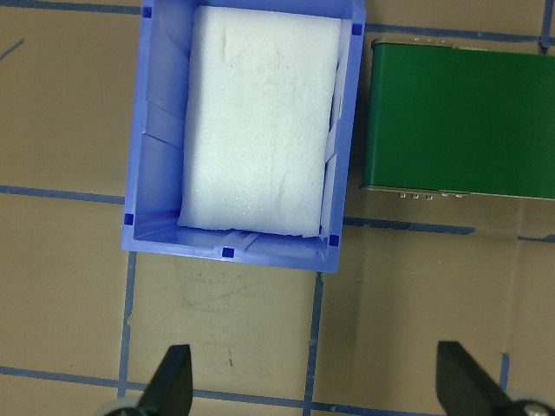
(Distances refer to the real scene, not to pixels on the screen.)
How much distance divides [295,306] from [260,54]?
12.12 inches

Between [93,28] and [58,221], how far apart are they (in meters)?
0.249

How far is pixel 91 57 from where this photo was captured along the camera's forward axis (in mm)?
506

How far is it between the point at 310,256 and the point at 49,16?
17.68 inches

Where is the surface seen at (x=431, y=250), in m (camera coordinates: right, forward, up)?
(0.187, 0.497, -0.051)

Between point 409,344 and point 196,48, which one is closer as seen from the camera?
point 196,48

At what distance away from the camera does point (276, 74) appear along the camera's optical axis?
46.6 centimetres

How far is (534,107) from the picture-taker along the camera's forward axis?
415 mm

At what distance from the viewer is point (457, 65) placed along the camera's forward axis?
41.7 cm

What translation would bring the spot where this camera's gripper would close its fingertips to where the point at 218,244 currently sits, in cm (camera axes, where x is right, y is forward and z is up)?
(-6.9, 21.1, 2.5)

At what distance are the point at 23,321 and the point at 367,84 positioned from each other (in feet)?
1.743

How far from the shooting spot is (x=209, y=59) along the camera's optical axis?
0.469 metres

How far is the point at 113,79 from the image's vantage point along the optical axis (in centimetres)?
50.6

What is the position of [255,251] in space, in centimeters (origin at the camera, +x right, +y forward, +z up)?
(-2.2, 37.0, -3.9)

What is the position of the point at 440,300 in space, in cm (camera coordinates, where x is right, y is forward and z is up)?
(19.9, 49.8, -11.3)

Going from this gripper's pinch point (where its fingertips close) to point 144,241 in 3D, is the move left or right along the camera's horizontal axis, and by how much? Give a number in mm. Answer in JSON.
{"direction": "left", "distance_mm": 137}

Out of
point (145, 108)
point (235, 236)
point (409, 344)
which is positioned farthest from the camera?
point (409, 344)

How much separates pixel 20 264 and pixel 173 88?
1.024 feet

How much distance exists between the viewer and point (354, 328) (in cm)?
50.4

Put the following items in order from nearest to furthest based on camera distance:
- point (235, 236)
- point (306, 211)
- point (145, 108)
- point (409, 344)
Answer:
point (145, 108) < point (235, 236) < point (306, 211) < point (409, 344)

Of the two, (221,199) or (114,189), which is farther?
(114,189)

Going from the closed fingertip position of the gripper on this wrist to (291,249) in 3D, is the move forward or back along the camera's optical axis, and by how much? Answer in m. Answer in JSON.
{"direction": "forward", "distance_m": 0.244}

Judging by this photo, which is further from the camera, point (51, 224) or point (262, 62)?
point (51, 224)

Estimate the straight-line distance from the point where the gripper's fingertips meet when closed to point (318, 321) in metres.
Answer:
0.357

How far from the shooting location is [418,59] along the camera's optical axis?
0.419 metres

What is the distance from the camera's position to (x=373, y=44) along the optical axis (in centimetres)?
42.8

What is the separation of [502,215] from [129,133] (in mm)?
474
